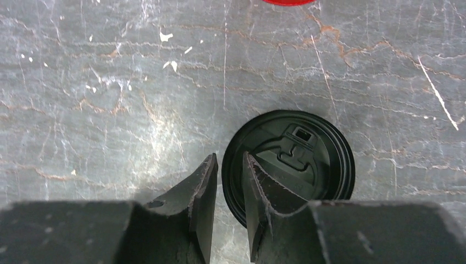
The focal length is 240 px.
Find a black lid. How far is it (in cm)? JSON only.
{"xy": [298, 147], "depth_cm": 17.2}
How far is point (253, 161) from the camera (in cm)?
12.9
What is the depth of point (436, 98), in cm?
19.4
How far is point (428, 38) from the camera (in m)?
0.192
